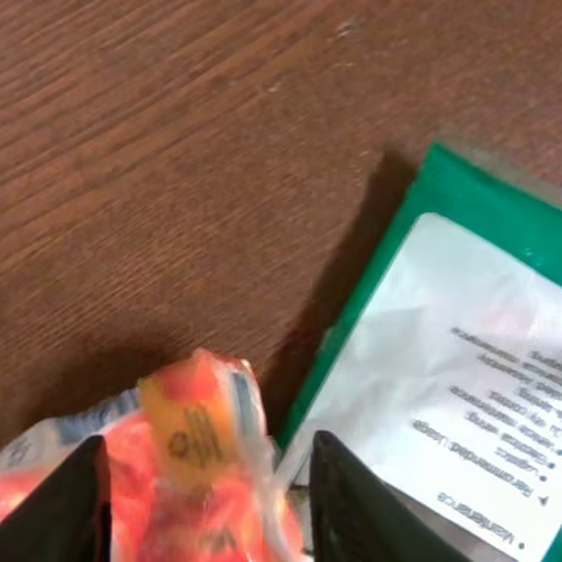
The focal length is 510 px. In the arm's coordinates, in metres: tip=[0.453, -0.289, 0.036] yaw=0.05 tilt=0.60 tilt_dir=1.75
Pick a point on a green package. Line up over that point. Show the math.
Green package: pixel (509, 383)
Going straight down, the gripper lands at: (209, 459)
Offset right in the image ≈ 0.069 m
Offset up in the image ≈ 0.014 m
Image right, in the arm's axes = (cos(yaw), sin(yaw)) = (cos(0.05), sin(0.05)) = (0.999, 0.050)
Image up, in the arm's axes = (-sin(yaw), cos(yaw)) = (-0.050, 0.999)
Move = offset right · image right + offset up · image up = 0.069 · (0.999, 0.050) + 0.014 · (-0.050, 0.999) = (0.068, 0.017) m
Target = tip + move = (0.453, -0.289) + (0.068, 0.017) = (0.521, -0.272) m
Length of the move = √(0.068² + 0.017²) = 0.070 m
Lined up already (within 0.02 m)? 0.070 ≥ 0.02, so no
